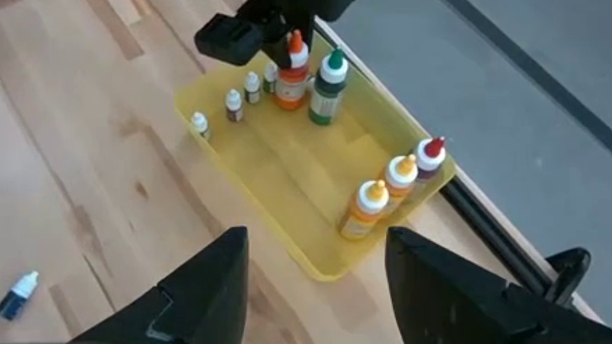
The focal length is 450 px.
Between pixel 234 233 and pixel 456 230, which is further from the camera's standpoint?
pixel 456 230

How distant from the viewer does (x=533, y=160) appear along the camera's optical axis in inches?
62.19

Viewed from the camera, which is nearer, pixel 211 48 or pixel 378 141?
pixel 211 48

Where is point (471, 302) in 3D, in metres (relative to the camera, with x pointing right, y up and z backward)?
(0.027, -0.021, -0.074)

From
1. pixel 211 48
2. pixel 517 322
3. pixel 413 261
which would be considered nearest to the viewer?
pixel 517 322

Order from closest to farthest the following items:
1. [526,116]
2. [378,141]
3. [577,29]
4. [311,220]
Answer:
[311,220]
[378,141]
[526,116]
[577,29]

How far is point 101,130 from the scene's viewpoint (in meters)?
0.516

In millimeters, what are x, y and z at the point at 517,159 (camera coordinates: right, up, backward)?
(717, 43, -1575)

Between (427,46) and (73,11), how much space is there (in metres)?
1.428

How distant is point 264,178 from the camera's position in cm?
51.2

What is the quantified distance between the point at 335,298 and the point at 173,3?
439 millimetres

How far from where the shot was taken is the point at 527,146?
160.3 cm

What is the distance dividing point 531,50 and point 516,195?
651mm

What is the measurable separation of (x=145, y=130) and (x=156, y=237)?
0.434ft

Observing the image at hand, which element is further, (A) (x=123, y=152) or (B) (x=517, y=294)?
(A) (x=123, y=152)

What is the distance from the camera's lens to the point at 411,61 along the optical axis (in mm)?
1715

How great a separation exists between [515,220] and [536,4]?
99.6 cm

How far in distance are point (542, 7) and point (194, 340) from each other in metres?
2.215

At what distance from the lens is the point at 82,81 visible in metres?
0.541

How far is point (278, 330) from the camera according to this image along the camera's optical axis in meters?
0.445

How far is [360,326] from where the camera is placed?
1.492 ft

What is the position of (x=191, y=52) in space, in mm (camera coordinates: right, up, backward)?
(-147, 154, -575)

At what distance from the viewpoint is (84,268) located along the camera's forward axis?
0.449 meters
